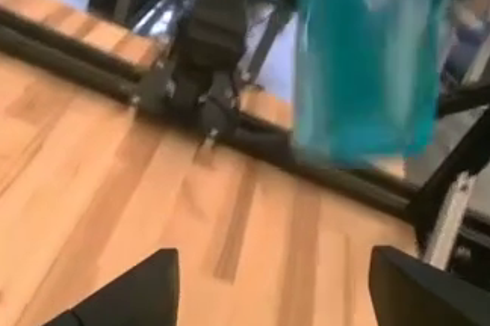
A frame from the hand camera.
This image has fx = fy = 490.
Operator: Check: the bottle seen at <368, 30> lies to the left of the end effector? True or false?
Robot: False.
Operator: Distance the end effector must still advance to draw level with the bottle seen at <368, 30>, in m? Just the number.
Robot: 0.014
